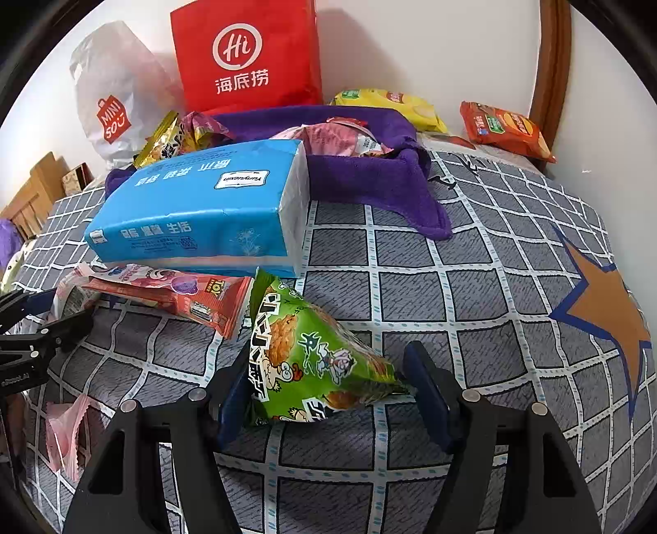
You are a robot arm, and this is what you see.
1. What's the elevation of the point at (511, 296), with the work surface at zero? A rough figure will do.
Approx. 0 centimetres
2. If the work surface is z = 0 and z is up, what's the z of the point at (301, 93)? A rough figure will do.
Approx. 6 centimetres
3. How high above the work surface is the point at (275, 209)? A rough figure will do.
Approx. 5 centimetres
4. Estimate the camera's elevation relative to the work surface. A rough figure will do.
Approx. 11 centimetres
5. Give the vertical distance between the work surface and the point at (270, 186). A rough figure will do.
Approx. 6 centimetres
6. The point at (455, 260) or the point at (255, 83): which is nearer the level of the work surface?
The point at (455, 260)
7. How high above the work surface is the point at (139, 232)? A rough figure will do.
Approx. 5 centimetres
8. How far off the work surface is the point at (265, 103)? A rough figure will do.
Approx. 5 centimetres
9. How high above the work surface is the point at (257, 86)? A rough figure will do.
Approx. 9 centimetres
